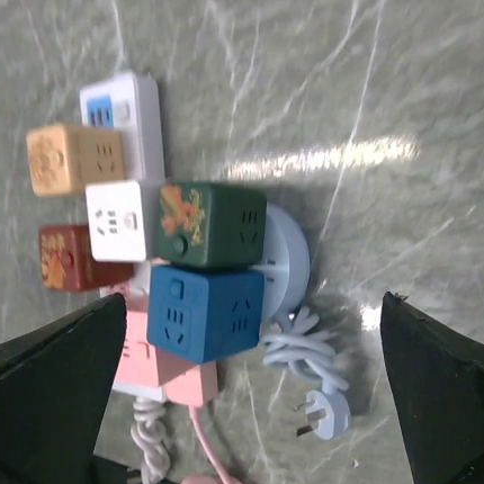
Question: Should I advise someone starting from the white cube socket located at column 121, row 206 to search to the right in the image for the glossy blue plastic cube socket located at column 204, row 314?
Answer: Yes

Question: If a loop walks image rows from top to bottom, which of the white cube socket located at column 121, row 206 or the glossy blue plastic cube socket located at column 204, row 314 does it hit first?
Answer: The white cube socket

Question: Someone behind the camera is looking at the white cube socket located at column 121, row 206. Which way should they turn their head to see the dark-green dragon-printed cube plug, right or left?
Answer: Right

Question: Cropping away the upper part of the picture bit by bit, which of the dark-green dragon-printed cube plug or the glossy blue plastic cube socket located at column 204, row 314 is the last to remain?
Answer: The glossy blue plastic cube socket

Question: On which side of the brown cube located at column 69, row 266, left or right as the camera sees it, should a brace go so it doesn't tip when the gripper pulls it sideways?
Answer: Right

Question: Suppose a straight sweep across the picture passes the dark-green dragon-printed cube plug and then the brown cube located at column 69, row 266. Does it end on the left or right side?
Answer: Left

